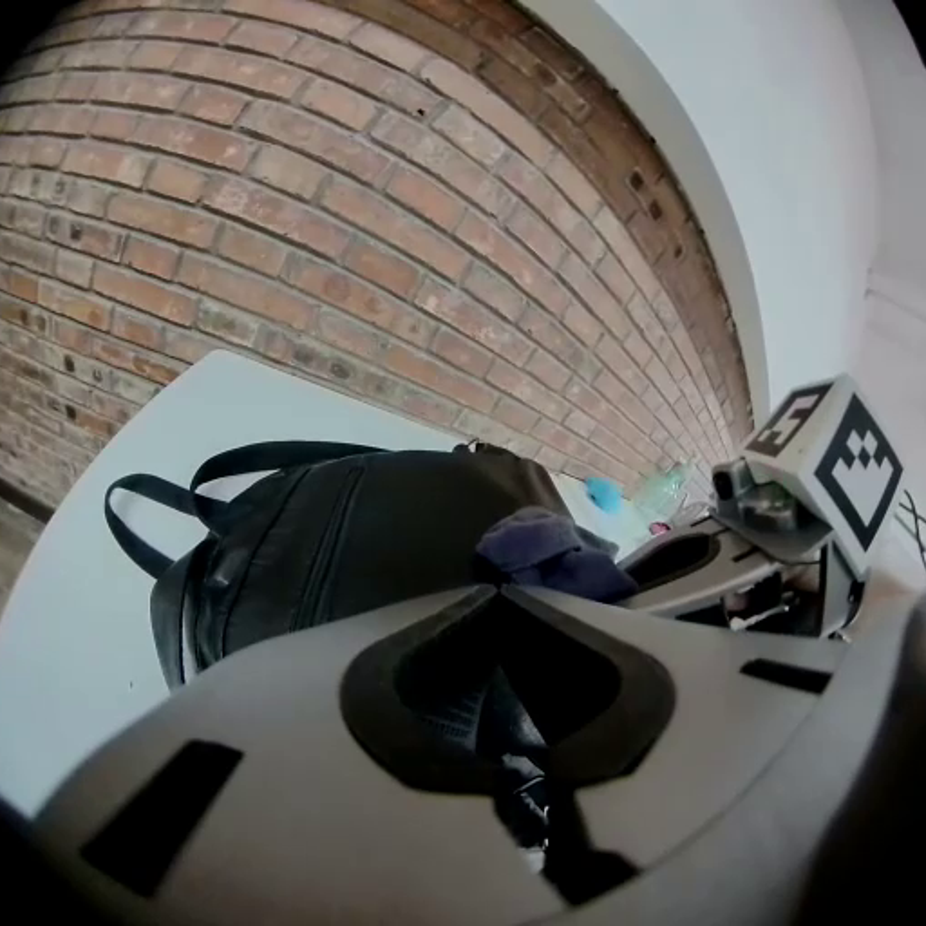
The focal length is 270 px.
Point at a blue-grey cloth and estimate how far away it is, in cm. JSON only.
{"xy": [536, 545], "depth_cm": 15.4}
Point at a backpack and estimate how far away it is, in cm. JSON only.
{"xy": [351, 529], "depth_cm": 17.1}
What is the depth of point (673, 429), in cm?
86.2
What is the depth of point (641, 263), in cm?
45.7
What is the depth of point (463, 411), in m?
0.540
